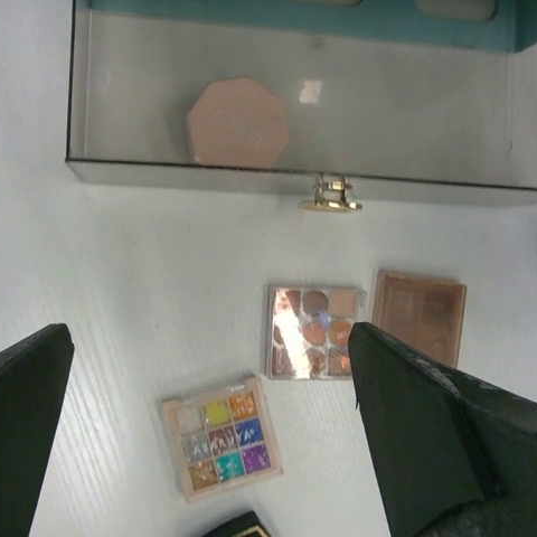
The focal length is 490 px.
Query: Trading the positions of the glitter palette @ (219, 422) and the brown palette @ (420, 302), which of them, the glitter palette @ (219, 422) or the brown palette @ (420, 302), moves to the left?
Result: The brown palette.
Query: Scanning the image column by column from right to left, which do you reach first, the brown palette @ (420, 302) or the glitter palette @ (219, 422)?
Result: The brown palette.
